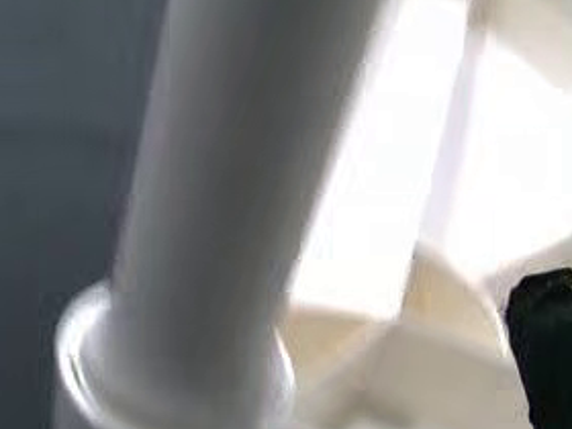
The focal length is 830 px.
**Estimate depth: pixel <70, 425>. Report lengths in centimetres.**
Approximately 18.4 centimetres.

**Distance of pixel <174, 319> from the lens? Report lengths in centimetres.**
Its depth is about 16.5 centimetres.

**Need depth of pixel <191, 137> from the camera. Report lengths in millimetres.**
Somewhere near 143 millimetres.

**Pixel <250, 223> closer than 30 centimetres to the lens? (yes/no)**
yes

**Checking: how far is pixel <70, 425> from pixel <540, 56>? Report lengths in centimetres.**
Looks like 35.7 centimetres.

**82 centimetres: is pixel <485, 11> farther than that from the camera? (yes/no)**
no

